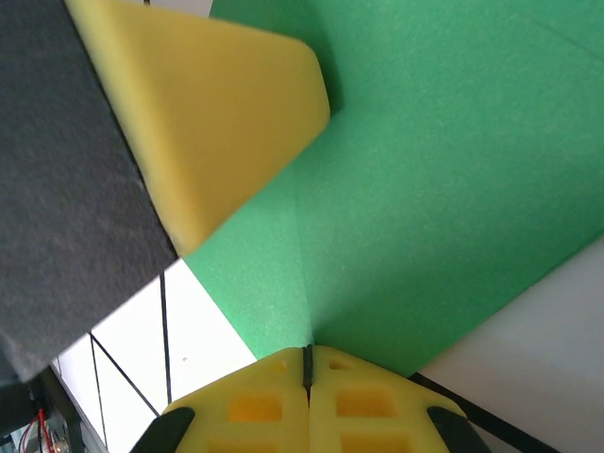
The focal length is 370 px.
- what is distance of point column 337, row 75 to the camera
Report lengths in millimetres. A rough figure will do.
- Somewhere near 73 mm.
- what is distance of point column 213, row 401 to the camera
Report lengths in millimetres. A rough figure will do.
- Somewhere near 66 mm.
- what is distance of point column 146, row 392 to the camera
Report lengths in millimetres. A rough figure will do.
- Somewhere near 186 mm.
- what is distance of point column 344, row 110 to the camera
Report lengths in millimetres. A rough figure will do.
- Somewhere near 73 mm.
